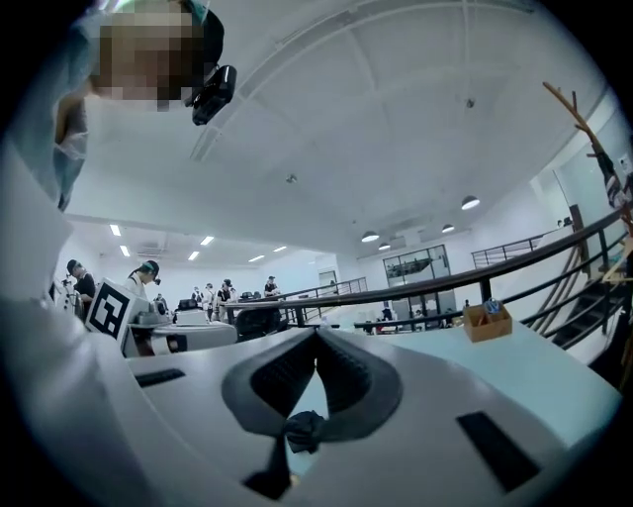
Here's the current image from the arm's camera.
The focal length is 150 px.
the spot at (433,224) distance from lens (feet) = 17.8
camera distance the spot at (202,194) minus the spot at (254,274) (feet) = -12.0
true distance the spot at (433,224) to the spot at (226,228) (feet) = 24.0
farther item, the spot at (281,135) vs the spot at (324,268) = spot at (324,268)
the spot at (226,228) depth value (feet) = 8.3
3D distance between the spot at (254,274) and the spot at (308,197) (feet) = 12.5
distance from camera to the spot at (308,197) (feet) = 13.2
